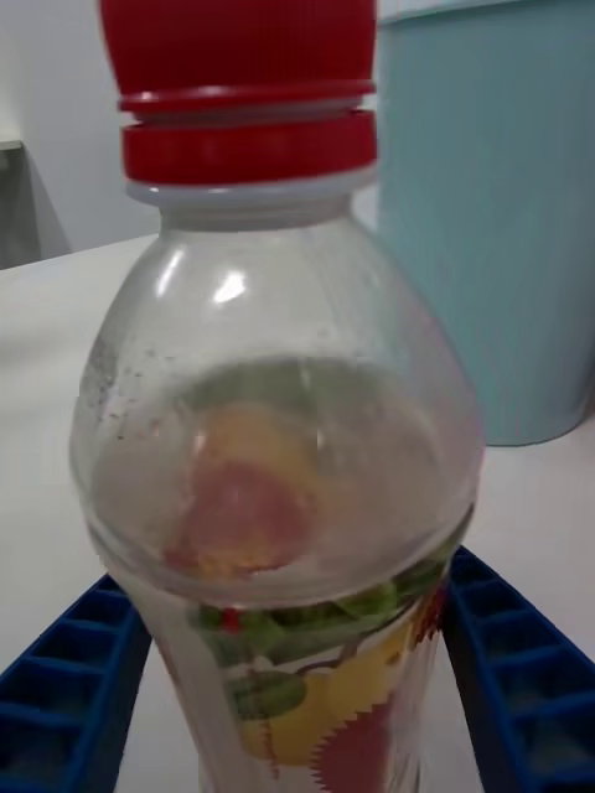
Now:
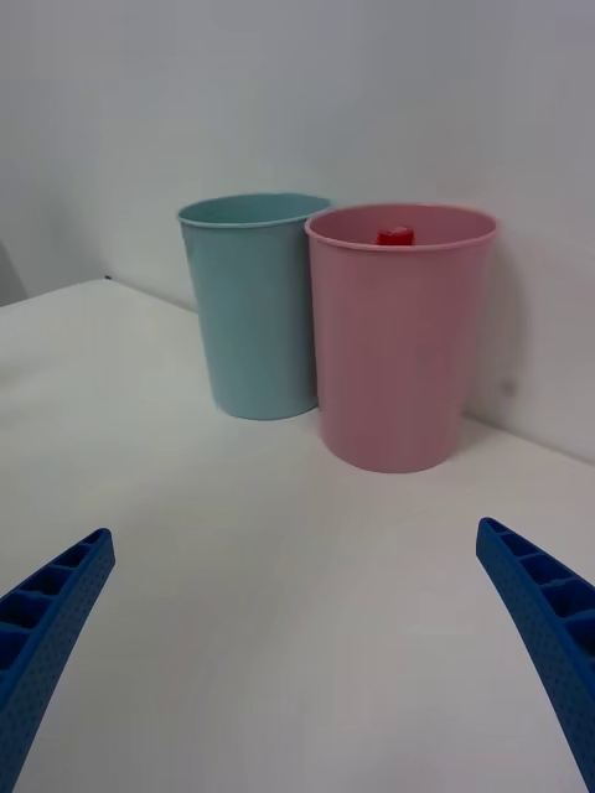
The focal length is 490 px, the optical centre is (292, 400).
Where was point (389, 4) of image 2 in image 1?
out of view
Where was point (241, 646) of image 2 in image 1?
out of view
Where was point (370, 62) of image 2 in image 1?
out of view
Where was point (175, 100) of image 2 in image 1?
out of view
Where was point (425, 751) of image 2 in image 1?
out of view
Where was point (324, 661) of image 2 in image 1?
out of view
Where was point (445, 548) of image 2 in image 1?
out of view
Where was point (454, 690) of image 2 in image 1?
out of view
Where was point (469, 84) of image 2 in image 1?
out of view
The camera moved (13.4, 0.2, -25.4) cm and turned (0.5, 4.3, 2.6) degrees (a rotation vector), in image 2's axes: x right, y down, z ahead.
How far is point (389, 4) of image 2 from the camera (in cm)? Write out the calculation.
In image 1: out of view, so can't triangulate
Depth ≈ 43.2 cm
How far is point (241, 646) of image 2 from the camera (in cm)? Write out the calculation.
In image 1: out of view, so can't triangulate
Depth ≈ 33.8 cm
